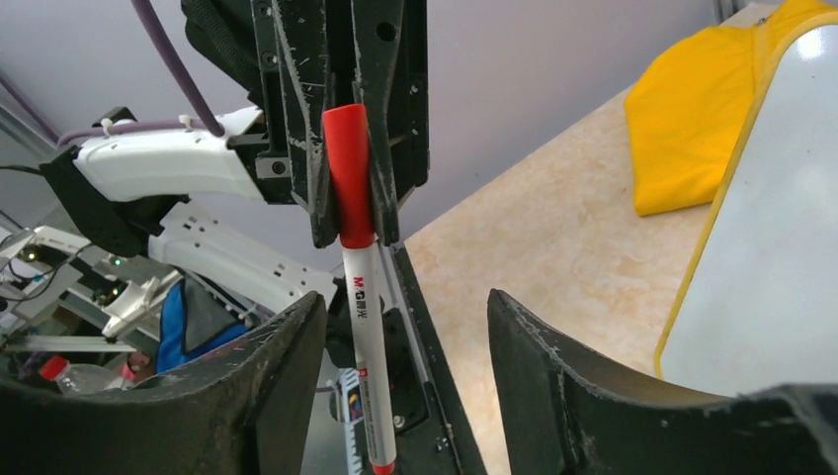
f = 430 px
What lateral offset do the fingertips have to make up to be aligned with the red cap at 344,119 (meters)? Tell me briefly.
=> 0.016m to the left, roughly.
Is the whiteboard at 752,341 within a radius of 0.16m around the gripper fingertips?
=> No.
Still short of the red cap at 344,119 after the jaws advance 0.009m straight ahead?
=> Yes.
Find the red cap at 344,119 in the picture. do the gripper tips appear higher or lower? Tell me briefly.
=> In the picture, the gripper tips appear lower than the red cap at 344,119.
